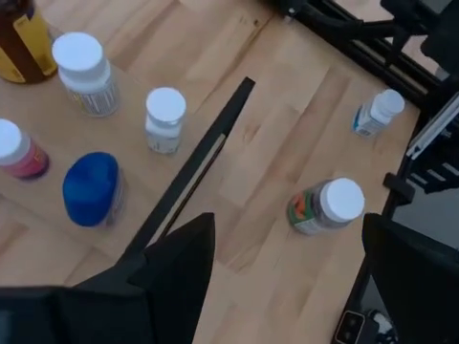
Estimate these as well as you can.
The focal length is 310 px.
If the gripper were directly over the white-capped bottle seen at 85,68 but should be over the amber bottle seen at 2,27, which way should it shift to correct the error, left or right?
left
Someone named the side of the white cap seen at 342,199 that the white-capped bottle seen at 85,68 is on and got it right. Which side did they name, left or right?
left
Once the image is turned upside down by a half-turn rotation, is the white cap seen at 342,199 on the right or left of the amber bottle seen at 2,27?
left
